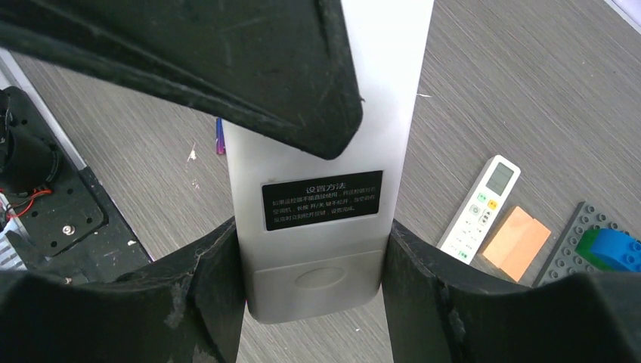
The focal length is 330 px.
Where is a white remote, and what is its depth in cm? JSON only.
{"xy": [317, 249], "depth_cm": 11.0}
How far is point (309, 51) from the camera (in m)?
0.062
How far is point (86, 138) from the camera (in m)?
0.376
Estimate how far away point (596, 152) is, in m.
0.421
